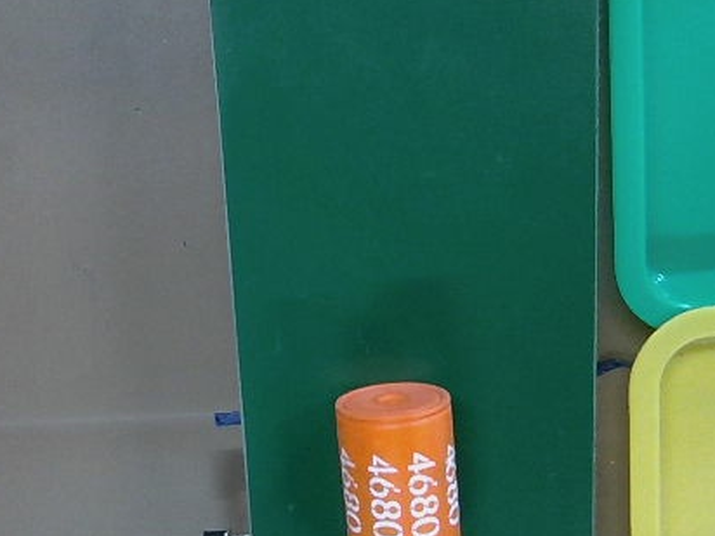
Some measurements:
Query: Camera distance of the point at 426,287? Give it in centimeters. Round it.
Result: The depth is 33 centimeters.
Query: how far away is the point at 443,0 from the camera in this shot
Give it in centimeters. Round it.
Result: I'd say 31 centimeters.
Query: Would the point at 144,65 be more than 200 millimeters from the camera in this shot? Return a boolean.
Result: true
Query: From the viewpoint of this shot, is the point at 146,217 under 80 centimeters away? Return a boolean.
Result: true
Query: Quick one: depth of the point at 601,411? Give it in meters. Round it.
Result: Estimated at 0.42 meters.
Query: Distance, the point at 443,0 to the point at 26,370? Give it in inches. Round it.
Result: 10 inches or so.
